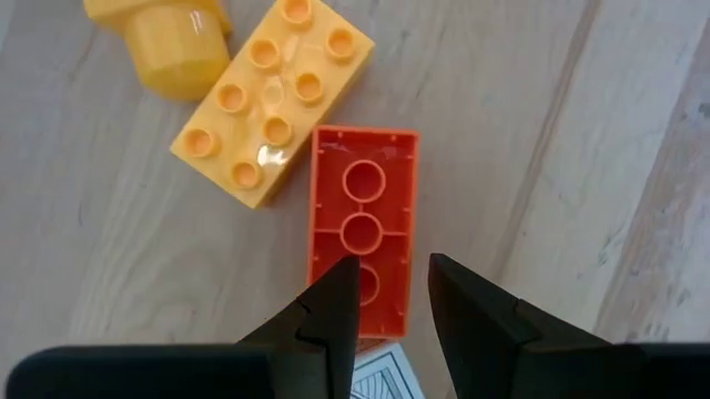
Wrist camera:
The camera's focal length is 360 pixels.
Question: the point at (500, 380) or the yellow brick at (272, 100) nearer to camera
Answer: the point at (500, 380)

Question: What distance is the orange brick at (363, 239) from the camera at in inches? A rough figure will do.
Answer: about 4 inches

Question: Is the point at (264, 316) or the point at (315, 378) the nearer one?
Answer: the point at (315, 378)

